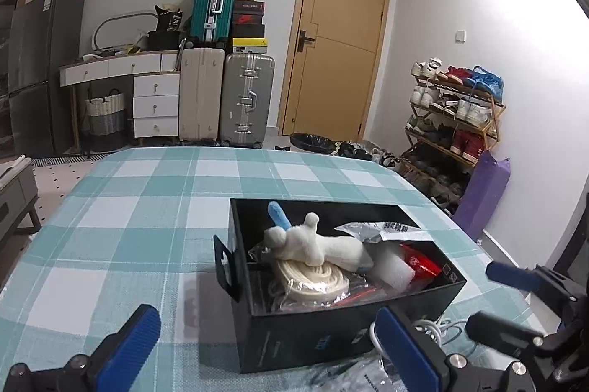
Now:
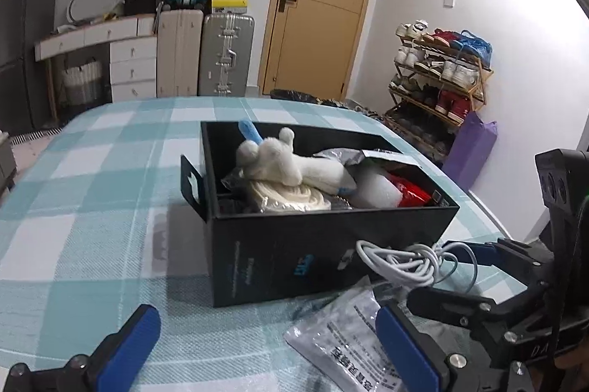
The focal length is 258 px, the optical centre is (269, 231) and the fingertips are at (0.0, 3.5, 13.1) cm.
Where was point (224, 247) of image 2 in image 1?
[257, 335]
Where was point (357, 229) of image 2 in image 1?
[371, 311]
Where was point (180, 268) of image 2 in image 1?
[210, 336]
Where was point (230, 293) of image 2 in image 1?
[256, 363]
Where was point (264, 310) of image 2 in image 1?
[286, 376]
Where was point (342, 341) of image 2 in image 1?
out of view
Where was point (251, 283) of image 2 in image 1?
[276, 356]
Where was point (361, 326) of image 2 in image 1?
out of view
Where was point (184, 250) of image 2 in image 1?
[214, 319]
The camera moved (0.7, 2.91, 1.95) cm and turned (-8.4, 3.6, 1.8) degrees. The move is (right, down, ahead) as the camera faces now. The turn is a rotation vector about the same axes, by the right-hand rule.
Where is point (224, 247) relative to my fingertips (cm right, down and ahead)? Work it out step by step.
Same point in image 1: (257, 335)
Lens distortion: too large to triangulate
Depth by eye ~ 11.8 cm
Right of the camera = (x - centre x) * depth / focal length = (224 - 269) * 11.8 / 258 = -2.1 cm
Down from the camera = (y - centre y) * depth / focal length = (247 - 231) * 11.8 / 258 = 0.7 cm
From the fingertips = (right, down, depth) - fingertips = (-2.1, 0.7, 11.8) - (0.0, 3.5, 13.1) = (-2.1, -2.8, -1.3) cm
Between the fingers? no
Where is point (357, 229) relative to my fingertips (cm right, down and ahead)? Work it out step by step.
Same point in image 1: (371, 311)
Lens distortion: too large to triangulate
Depth by eye ~ 13.5 cm
Right of the camera ~ 4.8 cm
Down from the camera ~ -0.1 cm
From the fingertips = (right, down, depth) - fingertips = (4.8, -0.1, 13.5) - (0.0, 3.5, 13.1) = (4.8, -3.6, 0.4) cm
Between the fingers? no
